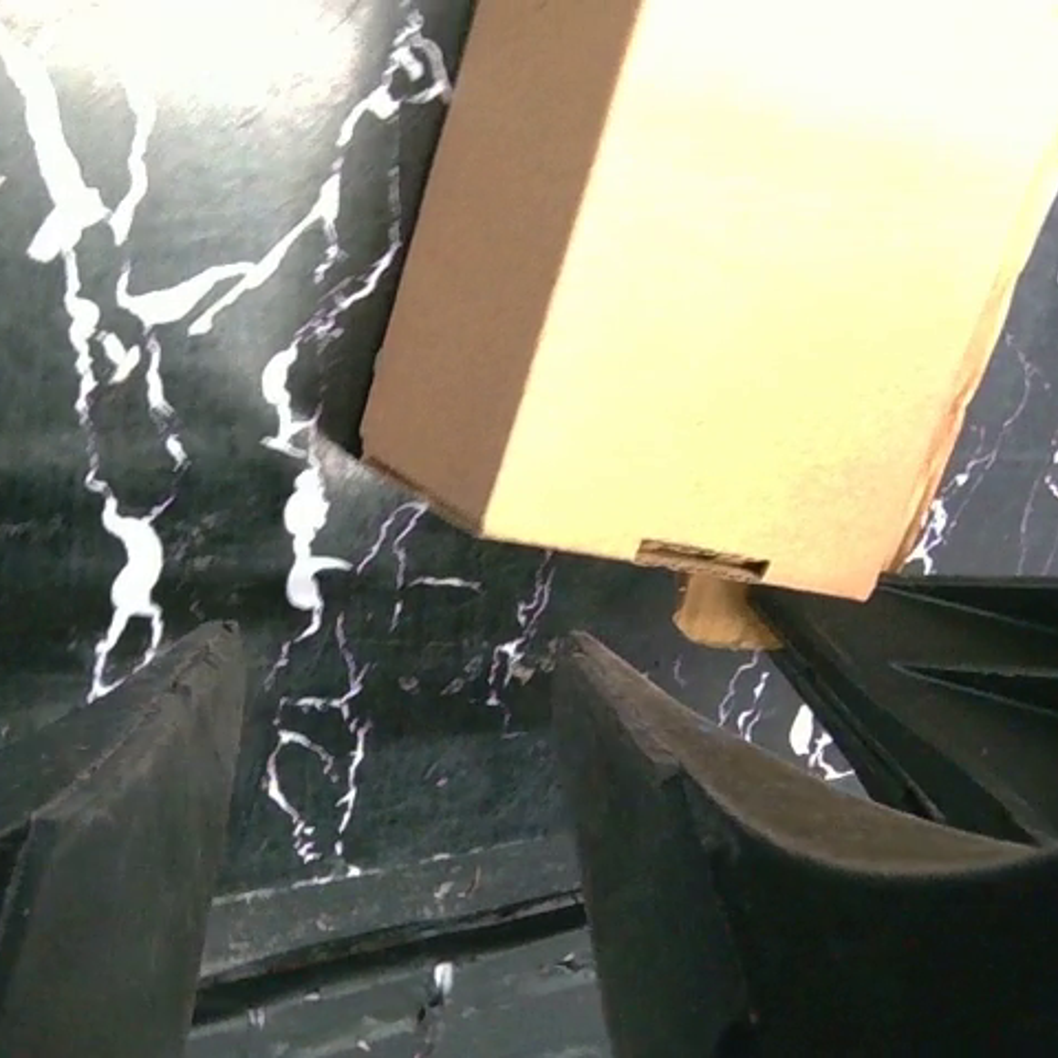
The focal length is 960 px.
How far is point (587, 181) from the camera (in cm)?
13.2
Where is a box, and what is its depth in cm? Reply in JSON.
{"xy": [746, 177], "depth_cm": 13.9}
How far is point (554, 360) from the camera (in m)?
0.139
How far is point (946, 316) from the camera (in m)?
0.163
